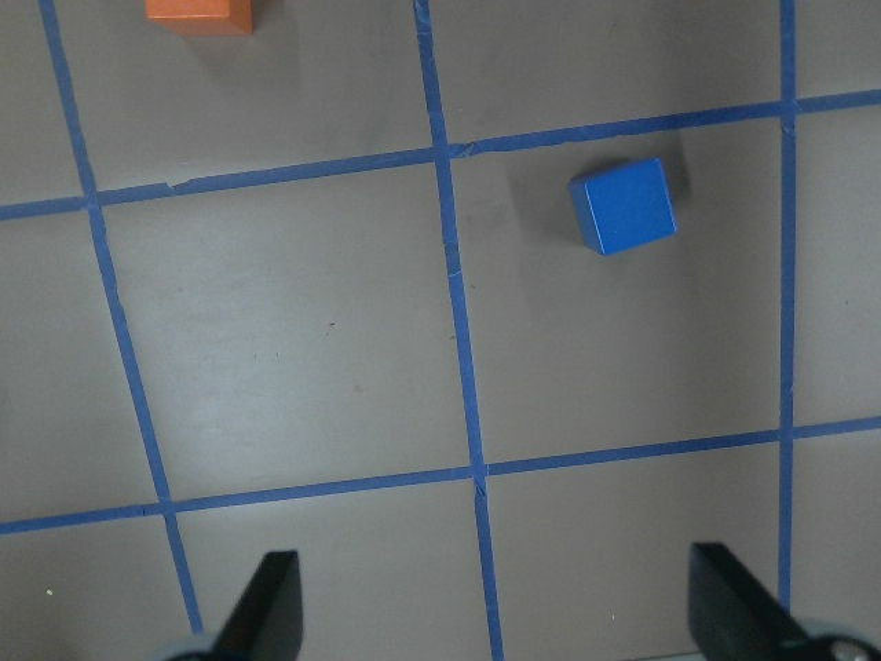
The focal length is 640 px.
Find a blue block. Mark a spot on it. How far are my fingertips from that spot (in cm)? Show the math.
Where the fingertips would meet: at (491, 565), depth ≈ 16.0 cm
Blue block: at (622, 205), depth ≈ 39.8 cm
Ahead = object depth − fingertip depth = 39.8 − 16.0 = 23.8 cm
Right of the fingertips ≈ 9.8 cm
Down from the fingertips ≈ -13.5 cm
Total distance = √(ahead² + right² + down²) = √(23.8² + 9.8² + (-13.5)²) = 29.1 cm
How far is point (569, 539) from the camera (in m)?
0.510
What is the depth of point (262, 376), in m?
0.476
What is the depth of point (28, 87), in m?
0.426
